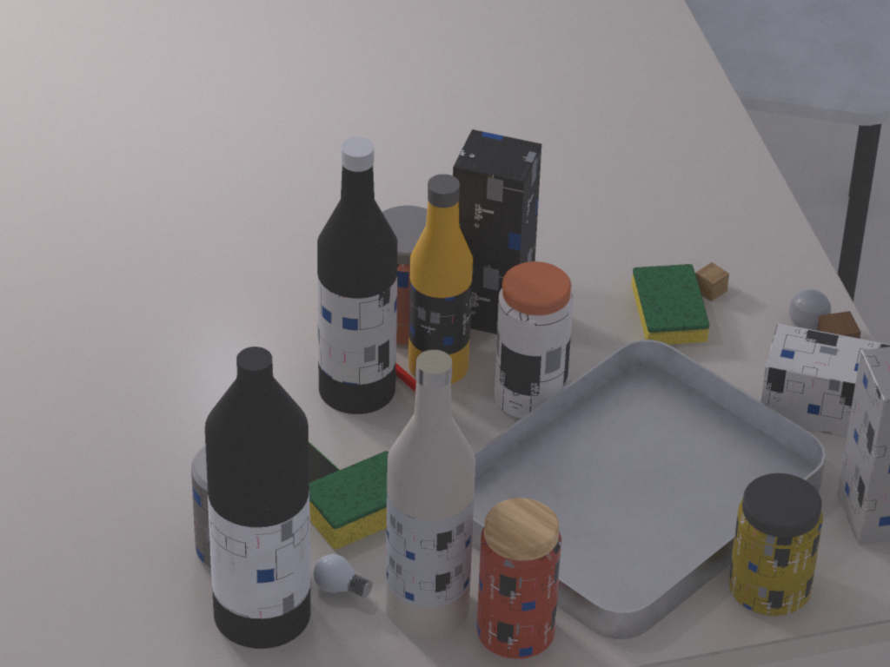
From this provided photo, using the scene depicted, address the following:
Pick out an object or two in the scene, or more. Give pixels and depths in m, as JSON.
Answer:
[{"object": "jar", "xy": [532, 336], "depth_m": 2.668}, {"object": "sponge", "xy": [350, 501], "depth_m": 2.612}]

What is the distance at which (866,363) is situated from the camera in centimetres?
254.3

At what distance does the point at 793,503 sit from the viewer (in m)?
2.506

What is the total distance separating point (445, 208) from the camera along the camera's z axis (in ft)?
8.699

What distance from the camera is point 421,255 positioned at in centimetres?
269.0

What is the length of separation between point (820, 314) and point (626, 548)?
367 millimetres

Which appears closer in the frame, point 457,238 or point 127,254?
point 457,238

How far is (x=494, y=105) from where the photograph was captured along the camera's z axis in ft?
10.247

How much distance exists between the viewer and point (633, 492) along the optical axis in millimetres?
2673

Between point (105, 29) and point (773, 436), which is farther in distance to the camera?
point (105, 29)

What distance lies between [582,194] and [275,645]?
71.4 cm

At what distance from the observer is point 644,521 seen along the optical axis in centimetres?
264.5

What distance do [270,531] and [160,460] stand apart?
303 mm

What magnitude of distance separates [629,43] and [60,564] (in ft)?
3.285

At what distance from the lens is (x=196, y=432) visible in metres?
2.724

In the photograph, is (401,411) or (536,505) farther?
(401,411)

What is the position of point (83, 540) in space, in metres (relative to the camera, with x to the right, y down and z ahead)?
(-0.335, 0.192, 2.614)

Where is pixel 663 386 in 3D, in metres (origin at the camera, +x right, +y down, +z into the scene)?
(0.216, 0.053, 2.784)
